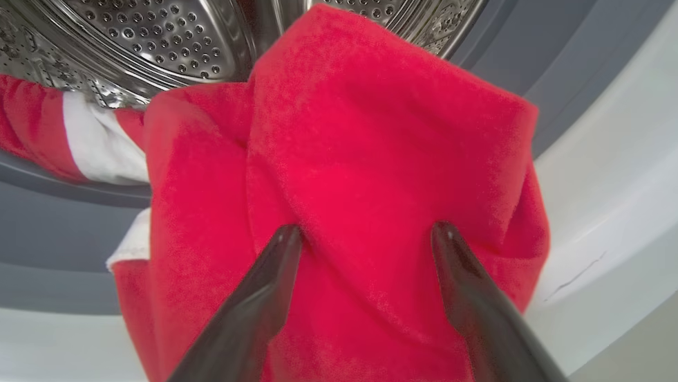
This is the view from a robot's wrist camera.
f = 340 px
| depth of the spot at pixel [613, 322] (centimetres) | 21.3 |
| the spot at pixel [597, 219] range from camera (centimetres) | 14.9 |
| Euclidean distance the spot at pixel [113, 297] to the spot at pixel [424, 187] (centimetres) | 14.2 |
| the spot at pixel [424, 187] vs the spot at pixel [274, 302] closest | spot at pixel [274, 302] |
| the spot at pixel [547, 141]/the spot at pixel [113, 297] closer to camera | spot at pixel [547, 141] |
| the spot at pixel [628, 165] z distance from camera (centimetres) | 13.3 |
